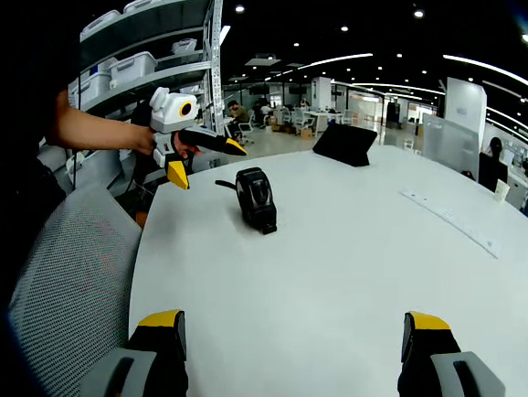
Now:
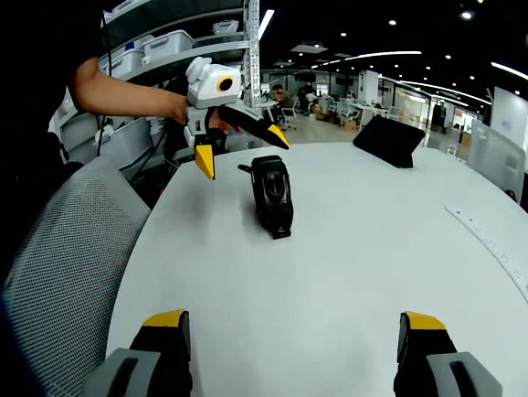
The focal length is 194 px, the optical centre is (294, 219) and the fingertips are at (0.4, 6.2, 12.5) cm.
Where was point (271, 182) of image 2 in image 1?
[258, 188]
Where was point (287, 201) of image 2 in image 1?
[270, 203]
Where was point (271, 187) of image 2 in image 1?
[258, 192]
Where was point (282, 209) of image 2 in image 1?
[267, 209]
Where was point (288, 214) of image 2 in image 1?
[272, 213]
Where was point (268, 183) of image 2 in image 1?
[255, 189]
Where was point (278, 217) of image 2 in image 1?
[264, 216]
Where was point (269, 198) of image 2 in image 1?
[257, 202]
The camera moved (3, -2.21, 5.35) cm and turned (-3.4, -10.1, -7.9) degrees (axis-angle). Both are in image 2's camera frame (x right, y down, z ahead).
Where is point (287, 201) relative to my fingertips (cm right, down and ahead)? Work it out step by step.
Same point in image 1: (270, 203)
Lens distortion: small
With the camera's turn undone = (270, 203) rotated by (3.4, 10.1, 7.9) degrees = (307, 191)
Disparity in x = 307 − 287 = 20 px
Pixels from centre = 307 − 294 = 13 px
Depth = (focal length × move right − pixels from centre × move ahead) ÷ disparity = (194 × 3 − 13 × 5.35) ÷ 20 = (582 − 69.55) ÷ 20 = 512.45 ÷ 20 = 25.6 cm
Right of the camera = (x − centre x) × depth ÷ focal length = (287 − 294) × 25.6 ÷ 194 = -0.9 cm
Down from the camera = (y − centre y) × depth ÷ focal length = (201 − 219) × 25.6 ÷ 194 = -2.4 cm
Offset = (right, down, depth) − fingertips = (-0.9, -2.4, 25.6) − (0.4, 6.2, 12.5) = (-1.3, -8.6, 13.1) cm
If I closed now, would that point be between the fingertips? no
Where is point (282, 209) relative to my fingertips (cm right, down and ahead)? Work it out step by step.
Same point in image 1: (267, 209)
Lens distortion: small
With the camera's turn undone = (267, 209) rotated by (3.4, 10.1, 7.9) degrees = (304, 196)
Disparity in x = 304 − 282 = 22 px
Pixels from centre = 304 − 294 = 10 px
Depth = (focal length × move right − pixels from centre × move ahead) ÷ disparity = (194 × 3 − 10 × 5.35) ÷ 22 = (582 − 53.5) ÷ 22 = 528.5 ÷ 22 = 24.0 cm
Right of the camera = (x − centre x) × depth ÷ focal length = (282 − 294) × 24.0 ÷ 194 = -1.5 cm
Down from the camera = (y − centre y) × depth ÷ focal length = (209 − 219) × 24.0 ÷ 194 = -1.2 cm
Offset = (right, down, depth) − fingertips = (-1.5, -1.2, 24.0) − (0.4, 6.2, 12.5) = (-1.9, -7.4, 11.5) cm
If I closed now, would that point be between the fingertips? no
